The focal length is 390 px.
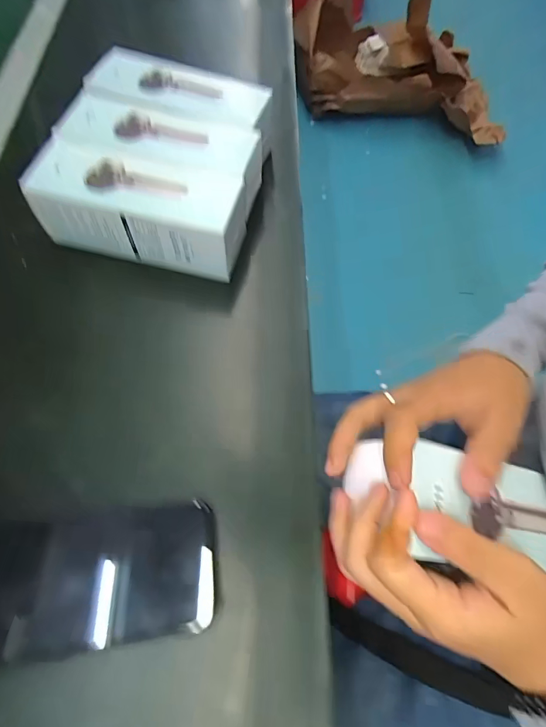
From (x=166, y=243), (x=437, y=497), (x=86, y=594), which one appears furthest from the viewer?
(x=166, y=243)

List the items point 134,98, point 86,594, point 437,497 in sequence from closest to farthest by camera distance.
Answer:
point 437,497
point 86,594
point 134,98

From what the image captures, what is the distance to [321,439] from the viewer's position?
1.456ft

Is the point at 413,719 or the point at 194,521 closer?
the point at 194,521

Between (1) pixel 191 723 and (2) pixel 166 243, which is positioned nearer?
(1) pixel 191 723

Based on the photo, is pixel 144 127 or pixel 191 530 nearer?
pixel 191 530

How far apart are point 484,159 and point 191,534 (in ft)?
7.086

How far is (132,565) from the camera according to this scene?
0.233 meters

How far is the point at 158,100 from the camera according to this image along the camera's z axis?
0.351 m

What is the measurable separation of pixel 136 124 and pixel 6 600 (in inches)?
14.18

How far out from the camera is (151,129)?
333 mm

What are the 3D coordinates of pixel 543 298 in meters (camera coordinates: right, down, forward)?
(0.202, -0.049, 0.292)

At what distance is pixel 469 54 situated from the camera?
1.580 m

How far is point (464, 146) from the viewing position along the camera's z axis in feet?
5.554

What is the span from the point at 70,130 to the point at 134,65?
11.6 centimetres

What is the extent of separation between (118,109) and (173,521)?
348mm

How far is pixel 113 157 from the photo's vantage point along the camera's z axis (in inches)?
12.48

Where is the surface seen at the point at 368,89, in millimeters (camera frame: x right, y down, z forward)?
(356, -1025, 1468)

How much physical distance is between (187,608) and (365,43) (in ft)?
6.768

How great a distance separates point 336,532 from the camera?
0.222 meters

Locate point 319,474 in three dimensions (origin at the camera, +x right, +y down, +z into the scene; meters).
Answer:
(0.052, 0.124, 0.438)

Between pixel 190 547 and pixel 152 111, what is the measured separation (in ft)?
1.167

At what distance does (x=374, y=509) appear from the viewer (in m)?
0.214
